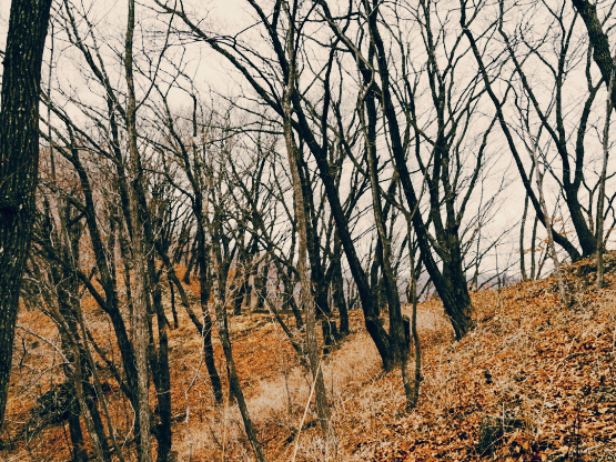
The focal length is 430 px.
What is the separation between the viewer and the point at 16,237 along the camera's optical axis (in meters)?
3.77

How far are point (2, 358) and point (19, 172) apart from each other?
1.57m

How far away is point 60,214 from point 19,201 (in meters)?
4.58

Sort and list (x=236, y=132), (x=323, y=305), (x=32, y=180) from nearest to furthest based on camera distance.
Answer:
(x=32, y=180), (x=236, y=132), (x=323, y=305)

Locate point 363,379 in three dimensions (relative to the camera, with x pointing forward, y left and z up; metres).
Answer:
(10.59, -1.36, -3.61)

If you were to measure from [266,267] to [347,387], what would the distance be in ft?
22.4

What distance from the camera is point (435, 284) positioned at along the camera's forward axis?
9.67 metres

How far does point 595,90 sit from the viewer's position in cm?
1255

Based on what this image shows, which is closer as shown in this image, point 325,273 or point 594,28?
point 594,28

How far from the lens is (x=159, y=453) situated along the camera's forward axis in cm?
908

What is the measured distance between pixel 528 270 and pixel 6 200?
27.3 m

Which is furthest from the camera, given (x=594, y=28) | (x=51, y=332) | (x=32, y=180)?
(x=51, y=332)

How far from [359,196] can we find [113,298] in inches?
394

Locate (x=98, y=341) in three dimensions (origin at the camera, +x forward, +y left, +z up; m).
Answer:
(19.17, 9.20, -4.84)

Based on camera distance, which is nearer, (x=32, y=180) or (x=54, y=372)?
(x=32, y=180)

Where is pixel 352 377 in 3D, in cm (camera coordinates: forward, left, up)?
(1107, -114, -372)

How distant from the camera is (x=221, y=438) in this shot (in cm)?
1062

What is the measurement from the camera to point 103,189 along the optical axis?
868cm

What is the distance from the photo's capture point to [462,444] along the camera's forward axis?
14.6 feet

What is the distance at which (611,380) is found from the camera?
415 cm

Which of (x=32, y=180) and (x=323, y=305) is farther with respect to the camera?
(x=323, y=305)

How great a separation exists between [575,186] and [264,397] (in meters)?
10.8

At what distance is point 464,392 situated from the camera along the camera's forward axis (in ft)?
19.8
